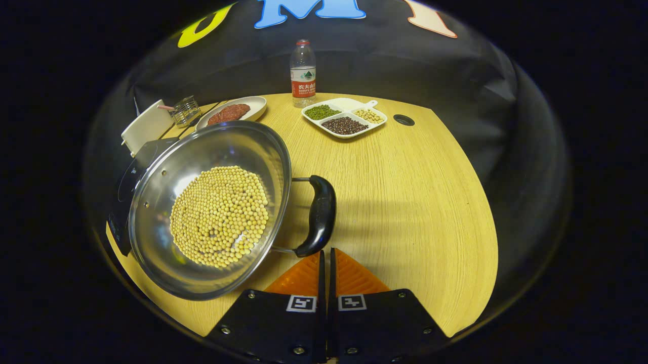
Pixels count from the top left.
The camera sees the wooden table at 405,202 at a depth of 8.1 in.
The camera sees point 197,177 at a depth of 8.8 in.
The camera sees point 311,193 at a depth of 8.7 in.
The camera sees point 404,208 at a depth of 7.9 in.
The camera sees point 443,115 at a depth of 15.6 in.
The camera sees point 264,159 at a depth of 8.2 in.
